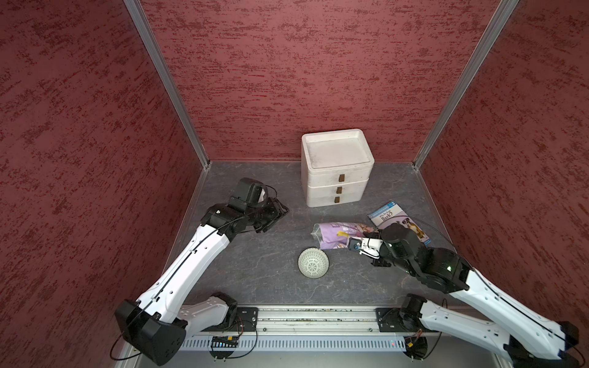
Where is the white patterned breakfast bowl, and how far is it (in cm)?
(313, 262), 87.0 cm
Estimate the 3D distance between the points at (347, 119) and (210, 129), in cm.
67.7
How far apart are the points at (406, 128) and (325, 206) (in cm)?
55.8
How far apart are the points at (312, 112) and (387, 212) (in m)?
0.573
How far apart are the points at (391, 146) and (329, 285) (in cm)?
77.7
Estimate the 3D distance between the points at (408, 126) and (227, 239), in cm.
99.3
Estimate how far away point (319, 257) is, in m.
0.866
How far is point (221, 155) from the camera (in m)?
1.238
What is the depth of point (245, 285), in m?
0.826
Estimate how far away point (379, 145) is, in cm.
117.5
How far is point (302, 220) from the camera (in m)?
1.006
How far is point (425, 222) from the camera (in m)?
1.002
